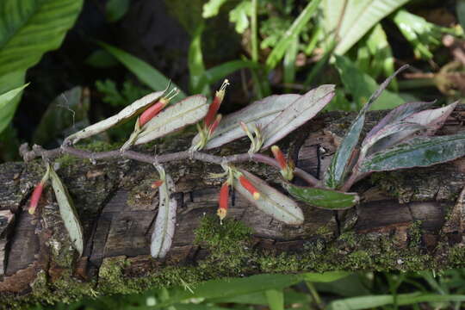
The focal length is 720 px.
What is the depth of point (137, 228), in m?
0.511
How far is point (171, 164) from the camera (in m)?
0.526
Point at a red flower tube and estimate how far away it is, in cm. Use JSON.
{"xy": [215, 104], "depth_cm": 49.8}
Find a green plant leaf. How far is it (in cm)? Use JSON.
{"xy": [352, 140], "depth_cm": 48.1}
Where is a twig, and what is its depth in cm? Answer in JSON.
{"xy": [157, 157], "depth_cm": 50.7}
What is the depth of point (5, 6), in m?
0.653
